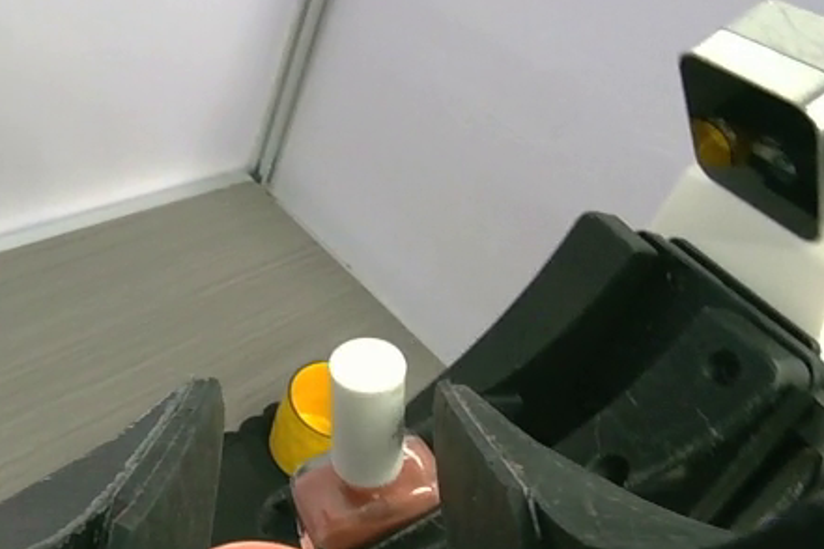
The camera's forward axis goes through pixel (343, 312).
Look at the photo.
Can you work out the 3D position of the polish bottle relative to the camera? Please use x right, y forward, z up and give the numbers in centimetres. (0.6, 16.4, -3.9)
